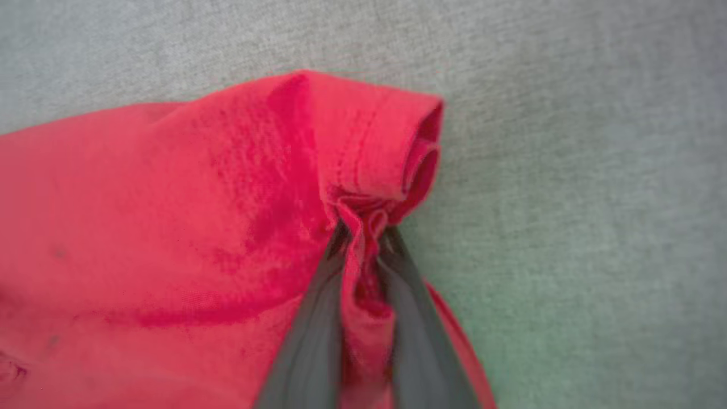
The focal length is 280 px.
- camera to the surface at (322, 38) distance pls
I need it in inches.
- Approximately 3.5 inches.
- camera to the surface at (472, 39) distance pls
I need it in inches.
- Approximately 3.2 inches.
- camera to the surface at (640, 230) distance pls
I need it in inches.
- Approximately 3.1 inches.
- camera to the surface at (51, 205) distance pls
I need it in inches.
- Approximately 4.3 inches.
